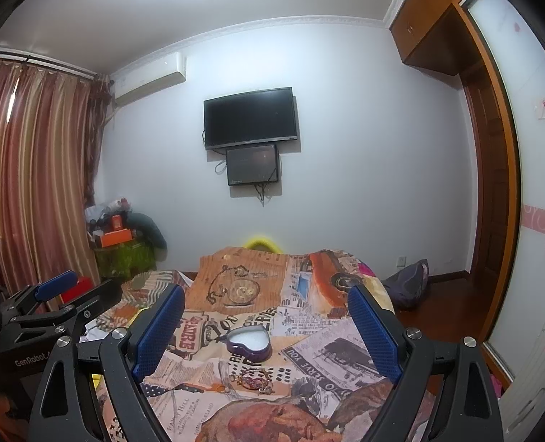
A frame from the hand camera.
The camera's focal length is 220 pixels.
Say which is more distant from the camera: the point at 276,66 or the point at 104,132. The point at 104,132.
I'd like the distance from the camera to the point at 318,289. 2.8 feet.
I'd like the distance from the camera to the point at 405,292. 4.4 feet.
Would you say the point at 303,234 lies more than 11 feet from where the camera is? No.
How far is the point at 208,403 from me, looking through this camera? 0.9 feet.
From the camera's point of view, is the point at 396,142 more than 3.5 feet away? Yes.
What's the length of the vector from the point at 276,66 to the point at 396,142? 3.8 feet.
